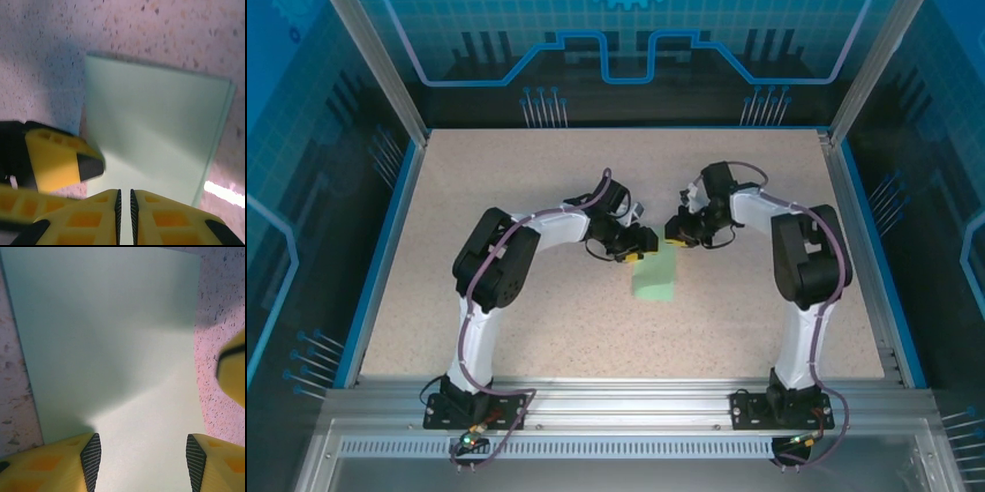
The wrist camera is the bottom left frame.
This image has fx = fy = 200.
### Find the left/right offset of the paper at x=110, y=344 relative to the tips of the gripper. (in cm) Leave out the unit. Positive means right.
-1.4

### how far forward must the claw go to be level with the paper at x=110, y=344
(in cm) Leave out the unit.
1.3

### Using the camera on my hand, how far up or down is the paper at x=110, y=344 from where I point, in cm? Leave out the unit. Count down as positive.
-4.4

